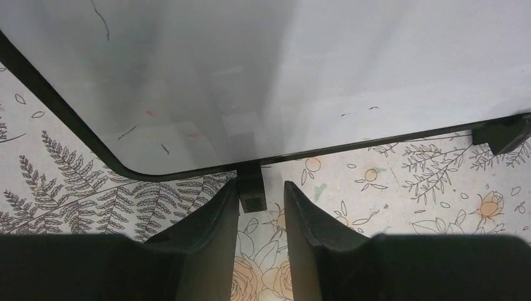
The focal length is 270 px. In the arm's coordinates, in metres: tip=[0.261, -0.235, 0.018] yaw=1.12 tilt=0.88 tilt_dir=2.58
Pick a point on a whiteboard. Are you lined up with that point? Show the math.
Whiteboard: pixel (205, 83)
Going straight down, the gripper lands at: (262, 187)
Gap right in the picture ≈ -0.025 m
Gap up in the picture ≈ 0.041 m
Picture right, in the arm's axes = (cos(yaw), sin(yaw)) = (cos(1.12), sin(1.12)) = (0.436, 0.900)
Picture up, in the arm's axes = (-sin(yaw), cos(yaw)) = (-0.900, 0.436)
Move = gap right × picture right + gap up × picture up = -0.025 × (0.436, 0.900) + 0.041 × (-0.900, 0.436) = (-0.048, -0.005) m
Goal = tip + move = (0.261, -0.235) + (-0.048, -0.005) = (0.213, -0.240) m
Distance to move = √((-0.048)² + (-0.005)²) = 0.048 m
Lined up (within 0.02 m)? 0.048 ≥ 0.02, so no
